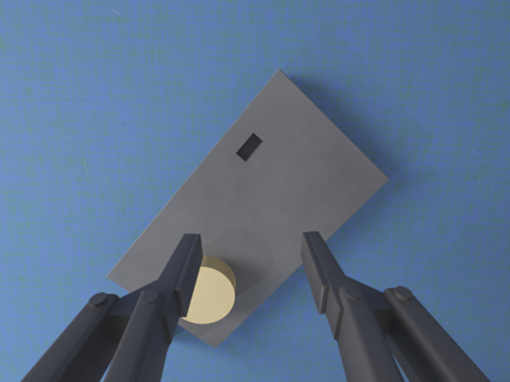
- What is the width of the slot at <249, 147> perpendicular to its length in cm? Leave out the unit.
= 0.9
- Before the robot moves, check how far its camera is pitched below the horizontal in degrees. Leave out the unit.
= 76
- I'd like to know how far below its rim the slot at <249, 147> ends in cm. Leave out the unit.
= 1.3
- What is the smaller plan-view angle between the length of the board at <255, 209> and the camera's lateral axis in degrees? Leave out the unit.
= 49
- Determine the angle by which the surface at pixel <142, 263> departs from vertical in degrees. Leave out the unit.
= 90
